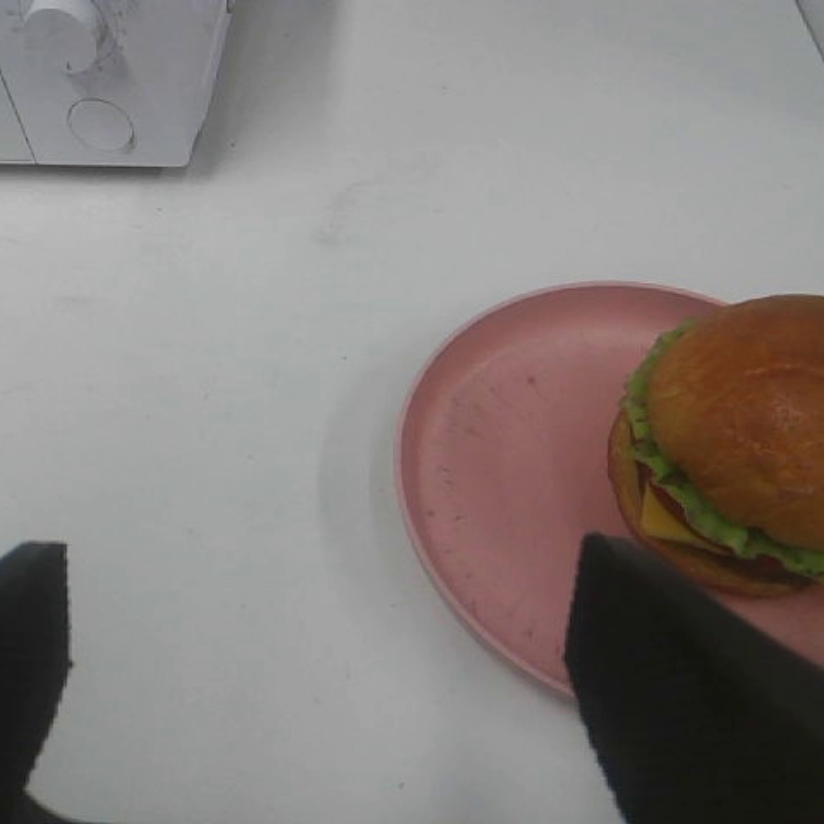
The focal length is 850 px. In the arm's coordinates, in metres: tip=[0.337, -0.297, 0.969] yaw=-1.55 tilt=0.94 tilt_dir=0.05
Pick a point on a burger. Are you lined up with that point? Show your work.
Burger: pixel (744, 445)
Going straight down, the gripper lands at: (333, 814)
Error right in the image: about 0.146 m
Error up in the image: about 0.104 m
Image right, in the arm's axes = (cos(yaw), sin(yaw)) = (cos(-1.55), sin(-1.55)) = (0.021, -1.000)
Image up, in the arm's axes = (-sin(yaw), cos(yaw)) = (1.000, 0.021)
Move = error right * image right + error up * image up = 0.146 * (0.021, -1.000) + 0.104 * (1.000, 0.021) = (0.107, -0.144) m
Target = tip + move = (0.337, -0.297) + (0.107, -0.144) = (0.444, -0.441) m
Length of the move = sqrt(0.107^2 + (-0.144)^2) = 0.179 m
Lined up (within 0.02 m)? 0.179 >= 0.02, so no
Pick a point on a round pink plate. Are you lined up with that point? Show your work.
Round pink plate: pixel (508, 479)
Going straight down, the gripper lands at: (333, 814)
Error right in the image: about 0.083 m
Error up in the image: about 0.134 m
Image right, in the arm's axes = (cos(yaw), sin(yaw)) = (cos(-1.55), sin(-1.55)) = (0.021, -1.000)
Image up, in the arm's axes = (-sin(yaw), cos(yaw)) = (1.000, 0.021)
Move = error right * image right + error up * image up = 0.083 * (0.021, -1.000) + 0.134 * (1.000, 0.021) = (0.136, -0.080) m
Target = tip + move = (0.337, -0.297) + (0.136, -0.080) = (0.473, -0.377) m
Length of the move = sqrt(0.136^2 + (-0.080)^2) = 0.158 m
Lined up (within 0.02 m)? 0.158 >= 0.02, so no
